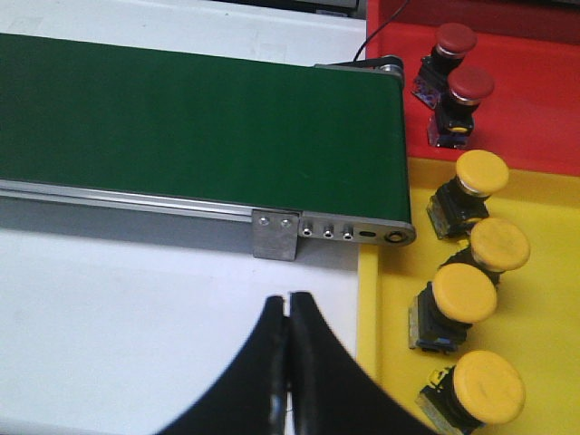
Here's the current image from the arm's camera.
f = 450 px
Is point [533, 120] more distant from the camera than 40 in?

no

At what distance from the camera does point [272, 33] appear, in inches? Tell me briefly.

Seen from the camera, point [272, 33] lies at a depth of 20.7 in.

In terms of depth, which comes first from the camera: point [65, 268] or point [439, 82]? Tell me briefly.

In the depth comparison of point [65, 268] and point [439, 82], the closer one is point [65, 268].

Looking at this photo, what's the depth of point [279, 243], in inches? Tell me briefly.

In this image, the depth of point [279, 243] is roughly 13.3 in.

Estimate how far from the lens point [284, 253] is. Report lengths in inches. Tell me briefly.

Seen from the camera, point [284, 253] lies at a depth of 13.8 in.

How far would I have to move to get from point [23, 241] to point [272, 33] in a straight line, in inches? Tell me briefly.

Taking depth into account, point [23, 241] and point [272, 33] are 13.5 in apart.

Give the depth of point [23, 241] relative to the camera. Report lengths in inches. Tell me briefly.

From the viewpoint of this photo, point [23, 241] is 14.2 in away.

